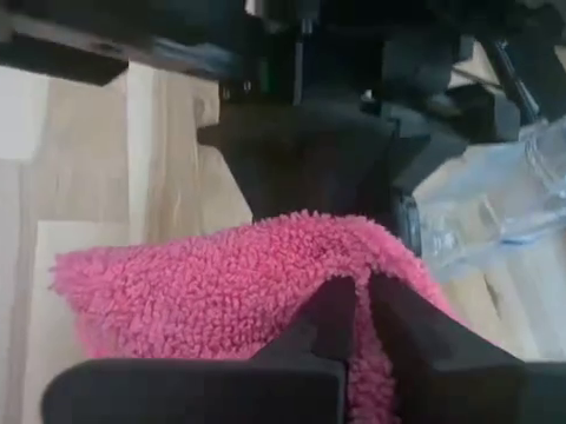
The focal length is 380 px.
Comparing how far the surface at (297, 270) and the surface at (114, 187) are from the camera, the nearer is the surface at (297, 270).
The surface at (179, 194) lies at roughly 26 cm from the camera.
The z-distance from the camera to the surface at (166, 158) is 27 cm.
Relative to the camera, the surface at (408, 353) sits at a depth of 6 cm.
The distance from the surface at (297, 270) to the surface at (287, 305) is 1 cm.
